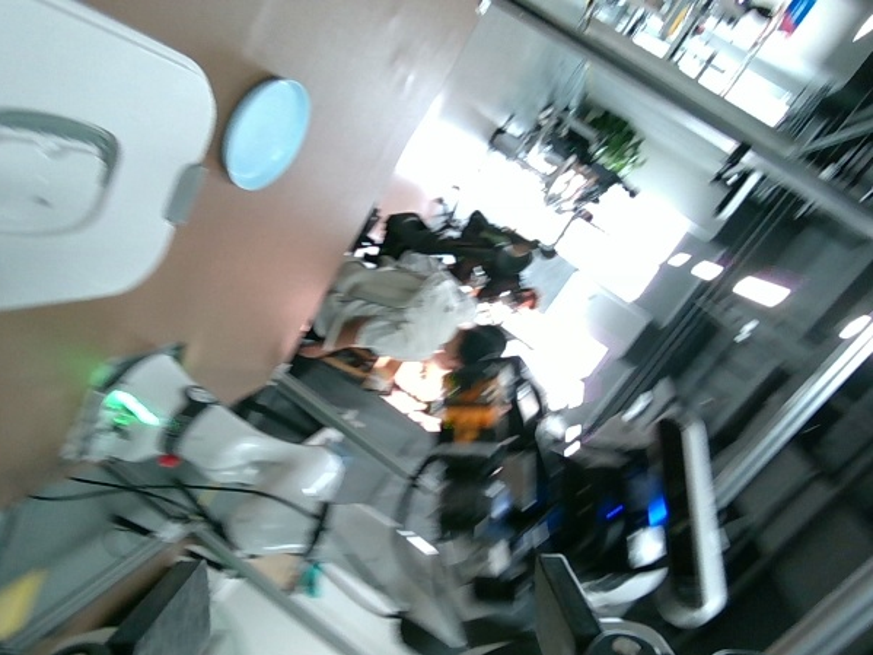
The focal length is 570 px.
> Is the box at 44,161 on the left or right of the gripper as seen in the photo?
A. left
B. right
A.
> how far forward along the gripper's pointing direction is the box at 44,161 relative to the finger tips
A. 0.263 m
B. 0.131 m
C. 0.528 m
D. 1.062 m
A.
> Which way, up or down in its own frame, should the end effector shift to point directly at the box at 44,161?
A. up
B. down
A.
